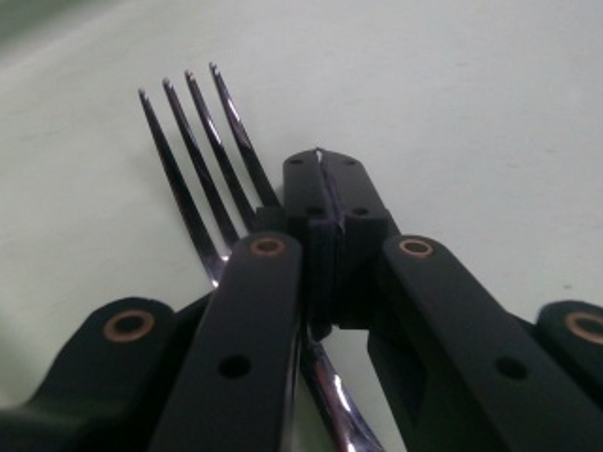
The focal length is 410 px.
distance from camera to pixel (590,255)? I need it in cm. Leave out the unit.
13.3
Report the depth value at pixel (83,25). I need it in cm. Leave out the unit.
9.6
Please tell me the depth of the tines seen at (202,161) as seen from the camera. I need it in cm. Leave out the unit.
10.2
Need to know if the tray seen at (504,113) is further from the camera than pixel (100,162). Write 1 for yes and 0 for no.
1
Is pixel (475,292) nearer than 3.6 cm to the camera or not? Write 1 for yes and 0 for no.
0
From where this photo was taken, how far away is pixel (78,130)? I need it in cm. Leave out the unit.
9.5
